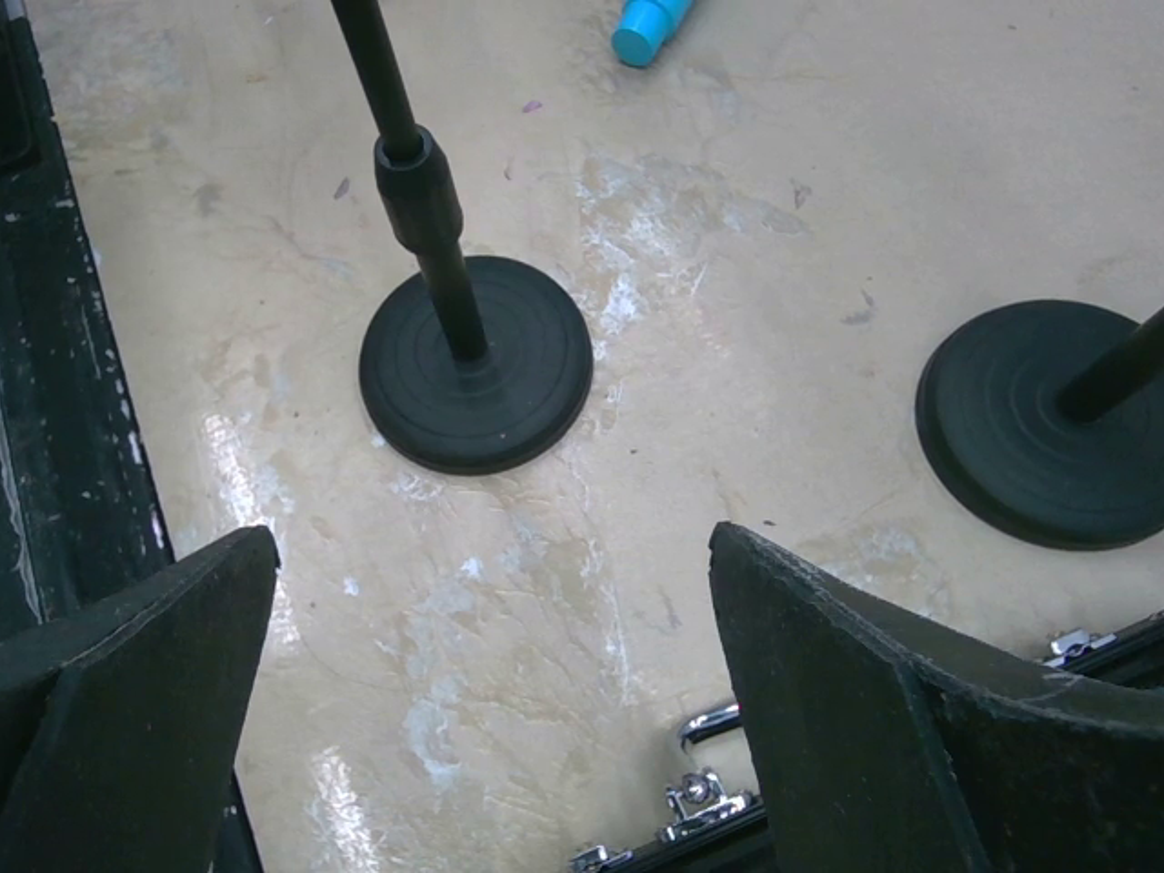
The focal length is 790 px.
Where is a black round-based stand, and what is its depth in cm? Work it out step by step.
Pixel: (1066, 422)
Edge pixels: (1075, 303), (1154, 532)
Size in the image = √((1154 − 1075)² + (532 − 303)²) = 242 px
Physical size ≈ 10.1 cm
Distance = focal length × physical size ÷ size in the image = 790 × 10.1 ÷ 242 = 33.0 cm
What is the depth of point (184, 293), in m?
0.416
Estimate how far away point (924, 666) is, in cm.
7.8
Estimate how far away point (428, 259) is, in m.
0.281
